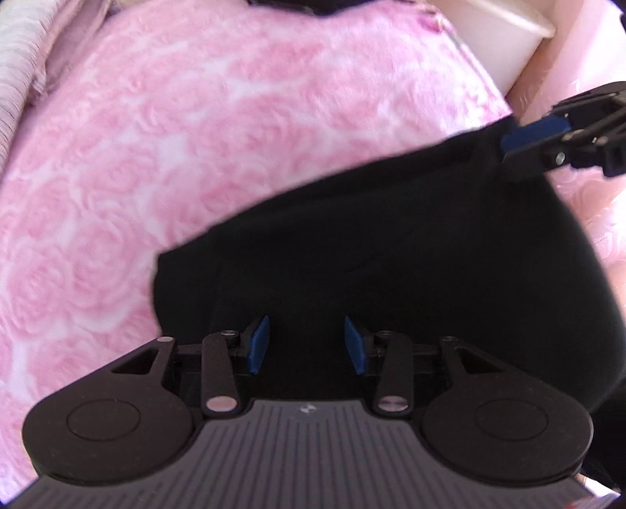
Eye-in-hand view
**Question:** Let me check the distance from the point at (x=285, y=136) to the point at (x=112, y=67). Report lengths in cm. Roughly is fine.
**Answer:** 38 cm or so.

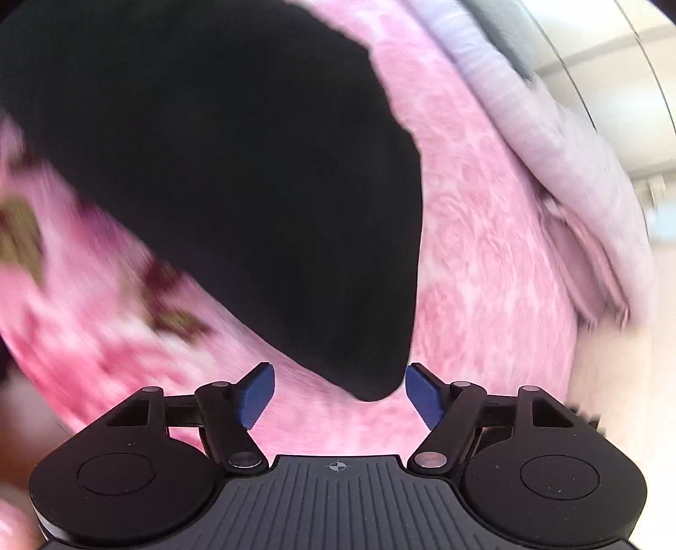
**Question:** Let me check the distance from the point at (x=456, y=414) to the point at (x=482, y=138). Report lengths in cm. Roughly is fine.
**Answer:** 49 cm or so.

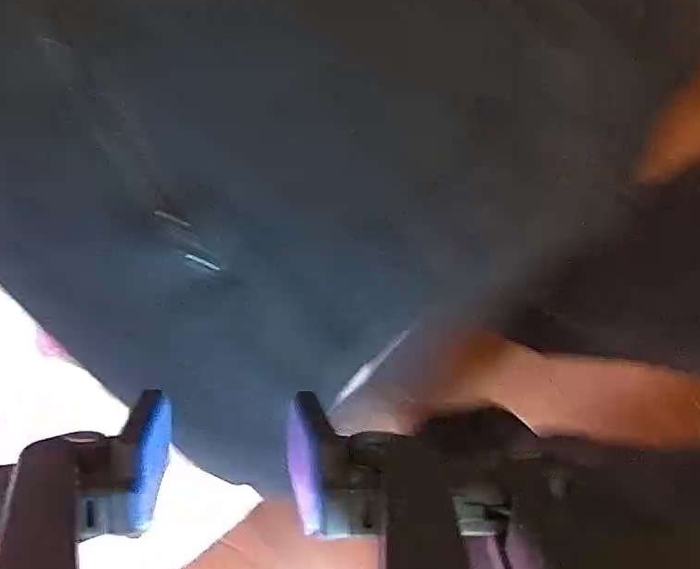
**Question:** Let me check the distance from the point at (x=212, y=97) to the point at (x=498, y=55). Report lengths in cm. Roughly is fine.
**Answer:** 12 cm or so.

